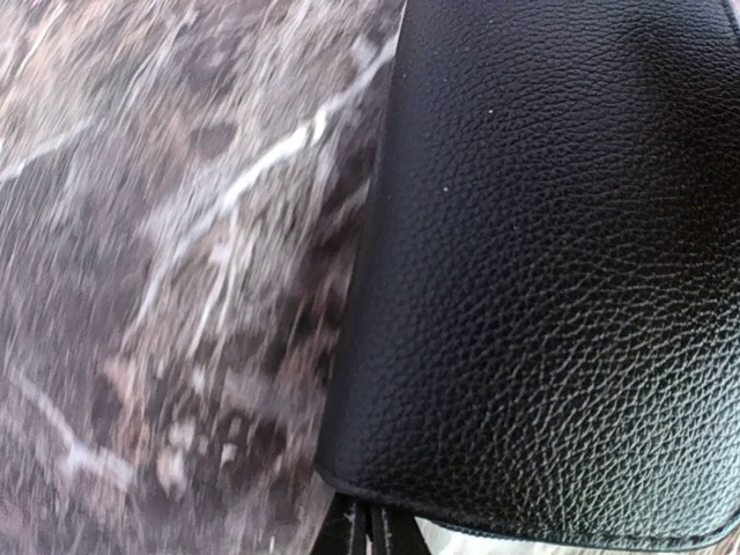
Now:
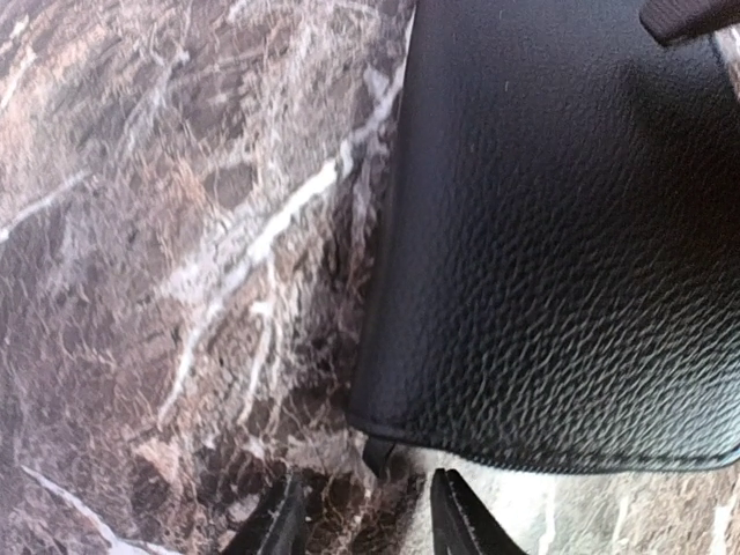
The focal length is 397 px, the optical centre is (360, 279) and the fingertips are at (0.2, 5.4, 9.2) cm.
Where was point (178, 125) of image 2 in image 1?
[176, 82]
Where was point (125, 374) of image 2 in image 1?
[101, 300]
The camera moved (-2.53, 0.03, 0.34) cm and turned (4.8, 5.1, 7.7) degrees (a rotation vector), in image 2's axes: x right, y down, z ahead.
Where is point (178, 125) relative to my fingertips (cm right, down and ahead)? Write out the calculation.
In image 1: (176, 82)
Lens distortion: too large to triangulate
Estimated depth ≈ 11.7 cm
Right of the camera ≈ -6.1 cm
Down from the camera ≈ -5.2 cm
Offset = (right, down, depth) − fingertips = (-6.1, -5.2, 11.7) − (0.2, 5.4, 9.2) = (-6.3, -10.6, 2.5) cm
Between the fingers? no
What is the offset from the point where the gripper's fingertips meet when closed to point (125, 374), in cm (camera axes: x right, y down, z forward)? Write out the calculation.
In image 1: (101, 300)
Lens distortion: too large to triangulate
Estimated depth ≈ 10.3 cm
Right of the camera ≈ -7.1 cm
Down from the camera ≈ 2.9 cm
Offset = (right, down, depth) − fingertips = (-7.1, 2.9, 10.3) − (0.2, 5.4, 9.2) = (-7.3, -2.5, 1.1) cm
Between the fingers? no
